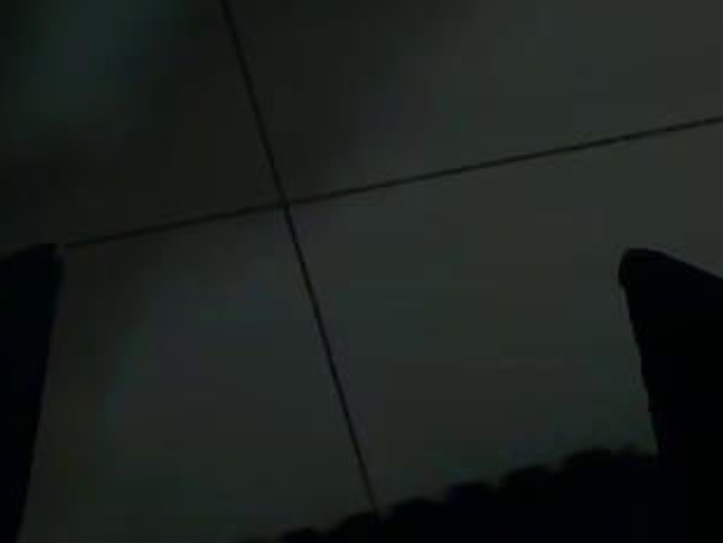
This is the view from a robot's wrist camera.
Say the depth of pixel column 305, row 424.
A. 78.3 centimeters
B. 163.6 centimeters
A
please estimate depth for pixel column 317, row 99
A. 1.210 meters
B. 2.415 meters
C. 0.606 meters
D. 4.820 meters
C
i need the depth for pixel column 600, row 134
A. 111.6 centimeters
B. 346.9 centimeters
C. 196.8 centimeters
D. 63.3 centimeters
D
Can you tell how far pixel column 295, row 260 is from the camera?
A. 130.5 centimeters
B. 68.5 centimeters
B
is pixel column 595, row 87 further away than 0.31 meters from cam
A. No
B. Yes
B
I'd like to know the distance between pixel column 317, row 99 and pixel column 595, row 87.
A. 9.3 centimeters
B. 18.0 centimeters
B
